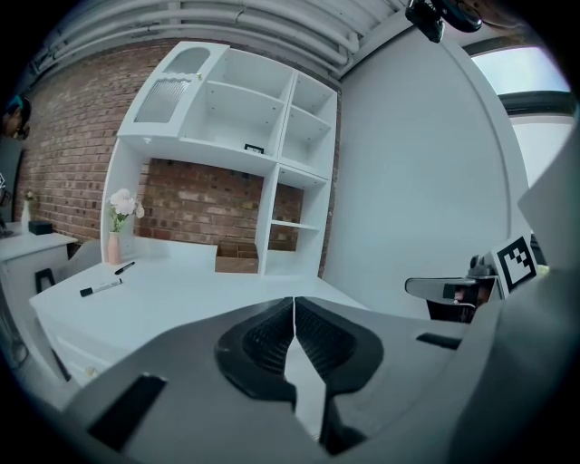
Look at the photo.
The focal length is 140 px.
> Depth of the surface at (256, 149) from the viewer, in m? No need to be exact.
Roughly 0.72 meters.
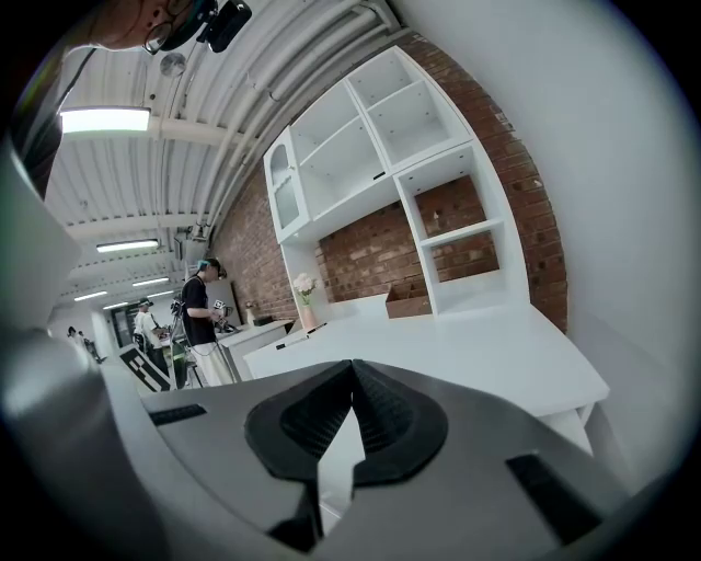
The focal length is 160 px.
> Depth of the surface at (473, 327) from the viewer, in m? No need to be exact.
Roughly 0.37 meters.
